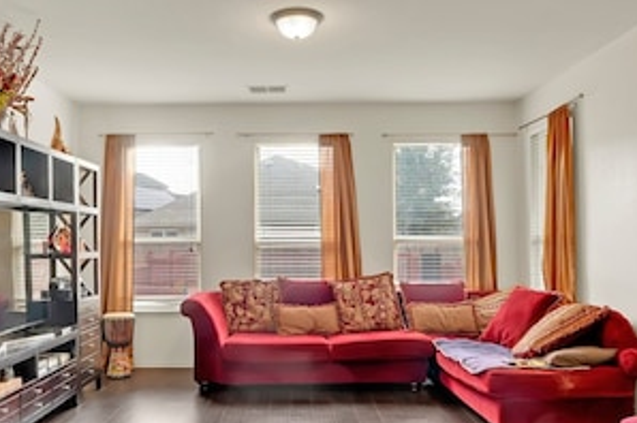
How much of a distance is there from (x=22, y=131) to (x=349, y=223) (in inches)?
123

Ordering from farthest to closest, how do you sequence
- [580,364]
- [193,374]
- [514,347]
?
1. [193,374]
2. [514,347]
3. [580,364]

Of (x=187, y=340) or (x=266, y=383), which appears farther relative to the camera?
(x=187, y=340)

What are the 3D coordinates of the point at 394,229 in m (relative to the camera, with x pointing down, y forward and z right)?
(0.20, 6.61, 0.77)

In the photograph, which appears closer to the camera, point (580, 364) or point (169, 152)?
point (580, 364)

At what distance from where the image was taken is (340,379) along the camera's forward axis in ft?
17.6

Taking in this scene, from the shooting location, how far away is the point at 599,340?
4342 millimetres

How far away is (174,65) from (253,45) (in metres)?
0.81

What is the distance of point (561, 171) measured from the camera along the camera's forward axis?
5456mm

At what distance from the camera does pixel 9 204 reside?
4.01 meters

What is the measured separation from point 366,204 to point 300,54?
6.98ft

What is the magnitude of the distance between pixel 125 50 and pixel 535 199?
13.3 feet

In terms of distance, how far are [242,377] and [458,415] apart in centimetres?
179

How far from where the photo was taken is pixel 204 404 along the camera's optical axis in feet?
16.2

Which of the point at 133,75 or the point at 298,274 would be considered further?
the point at 298,274

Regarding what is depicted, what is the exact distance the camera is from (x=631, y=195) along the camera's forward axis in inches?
176

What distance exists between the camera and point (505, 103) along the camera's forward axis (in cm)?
671

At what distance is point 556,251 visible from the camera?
5.49 metres

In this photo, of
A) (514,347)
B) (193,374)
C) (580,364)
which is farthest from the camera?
(193,374)

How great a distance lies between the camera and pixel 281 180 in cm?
658

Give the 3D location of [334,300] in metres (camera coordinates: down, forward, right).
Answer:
(0.86, 6.07, 0.15)

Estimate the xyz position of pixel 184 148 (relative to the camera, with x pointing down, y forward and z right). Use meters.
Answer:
(-0.64, 6.57, -1.39)

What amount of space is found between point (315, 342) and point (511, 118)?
3.15 metres
